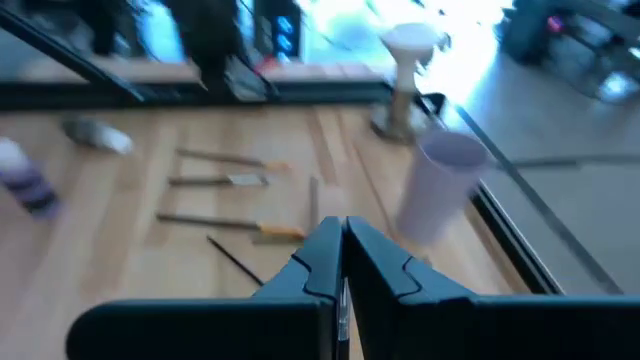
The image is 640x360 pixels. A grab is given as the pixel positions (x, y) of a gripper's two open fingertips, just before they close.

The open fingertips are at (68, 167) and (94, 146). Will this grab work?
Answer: No

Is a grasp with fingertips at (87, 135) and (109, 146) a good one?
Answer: No

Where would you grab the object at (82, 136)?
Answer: [[92, 158], [122, 131]]

